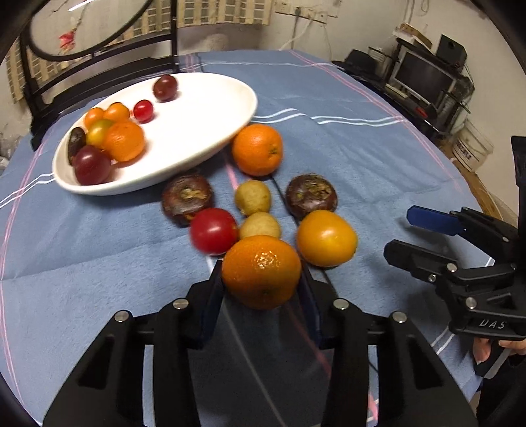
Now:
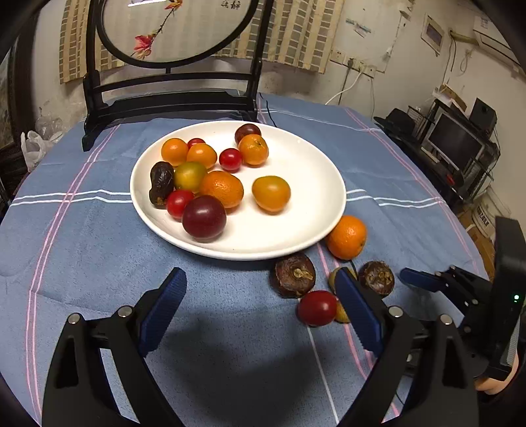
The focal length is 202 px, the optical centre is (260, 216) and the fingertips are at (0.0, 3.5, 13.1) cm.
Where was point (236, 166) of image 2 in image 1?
[148, 115]
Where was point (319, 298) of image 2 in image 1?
[208, 217]
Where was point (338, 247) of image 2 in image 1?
[243, 159]
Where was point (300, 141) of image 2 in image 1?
[215, 76]
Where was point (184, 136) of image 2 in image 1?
[106, 104]
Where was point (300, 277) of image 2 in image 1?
[190, 197]
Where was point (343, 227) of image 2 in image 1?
[247, 137]
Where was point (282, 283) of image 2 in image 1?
[168, 207]
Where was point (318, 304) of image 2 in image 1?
[207, 224]
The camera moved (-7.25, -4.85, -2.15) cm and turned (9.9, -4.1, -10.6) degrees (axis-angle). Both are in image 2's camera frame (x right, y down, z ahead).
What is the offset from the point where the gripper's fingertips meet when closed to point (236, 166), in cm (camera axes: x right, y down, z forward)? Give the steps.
In image 1: (148, 115)
Lens distortion: too large to triangulate
Depth by eye: about 25.0 cm
Right of the camera = (x - centre x) * depth / focal length = (236 - 260) * 25.0 / 202 = -3.0 cm
Down from the camera = (y - centre y) * depth / focal length = (166 - 216) * 25.0 / 202 = -6.2 cm
From the fingertips = (right, down, depth) - fingertips = (-3.0, -6.2, 25.0) - (0.0, 3.5, 13.1) = (-3.0, -9.7, 11.9) cm
Is that point where the fingertips would close? no
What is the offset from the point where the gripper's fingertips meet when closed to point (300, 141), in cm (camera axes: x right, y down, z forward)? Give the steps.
In image 1: (215, 76)
Lens distortion: too large to triangulate
Depth by eye: about 29.7 cm
Right of the camera: about 6.3 cm
Down from the camera: about -11.7 cm
From the fingertips = (right, down, depth) - fingertips = (6.3, -11.7, 29.7) - (0.0, 3.5, 13.1) = (6.3, -15.2, 16.6) cm
Is that point where the fingertips would close? no
